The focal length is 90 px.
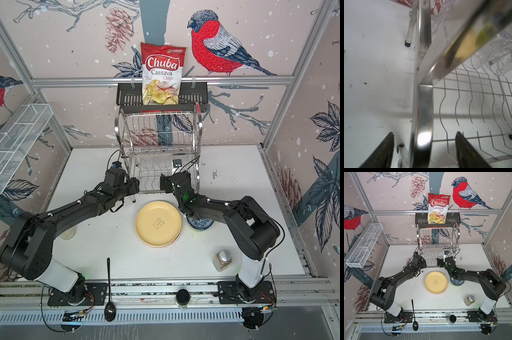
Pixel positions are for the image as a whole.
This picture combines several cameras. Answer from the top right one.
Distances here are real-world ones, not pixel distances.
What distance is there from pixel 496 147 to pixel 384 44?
37.5cm

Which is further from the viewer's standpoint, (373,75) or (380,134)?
(373,75)

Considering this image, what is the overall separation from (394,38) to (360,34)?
0.077 metres

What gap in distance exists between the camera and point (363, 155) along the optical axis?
154 mm

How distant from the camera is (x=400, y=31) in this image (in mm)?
259

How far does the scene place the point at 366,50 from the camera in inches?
8.23

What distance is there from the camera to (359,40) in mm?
210

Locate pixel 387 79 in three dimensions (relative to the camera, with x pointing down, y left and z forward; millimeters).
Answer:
(-10, 91, 205)

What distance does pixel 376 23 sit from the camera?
24.1cm

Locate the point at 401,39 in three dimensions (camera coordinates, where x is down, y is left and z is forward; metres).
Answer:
(-0.114, 0.074, 0.252)

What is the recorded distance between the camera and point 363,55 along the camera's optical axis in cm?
20.3

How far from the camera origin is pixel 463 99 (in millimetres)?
255

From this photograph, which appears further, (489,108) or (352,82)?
(489,108)

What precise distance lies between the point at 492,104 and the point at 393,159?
11.36 inches

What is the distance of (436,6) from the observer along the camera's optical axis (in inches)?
13.40

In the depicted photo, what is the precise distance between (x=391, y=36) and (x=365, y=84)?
0.443 ft

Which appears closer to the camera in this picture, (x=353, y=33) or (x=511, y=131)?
(x=353, y=33)
